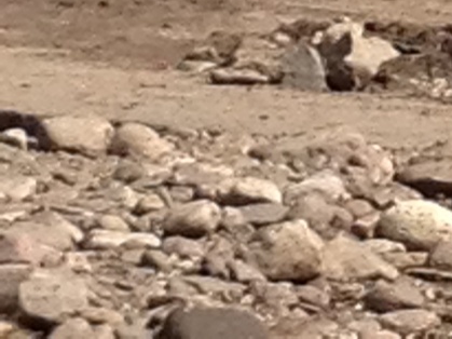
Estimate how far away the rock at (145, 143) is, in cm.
1401.9
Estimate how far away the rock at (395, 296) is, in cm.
1184.9
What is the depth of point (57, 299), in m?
11.393
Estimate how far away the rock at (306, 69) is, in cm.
1600.2
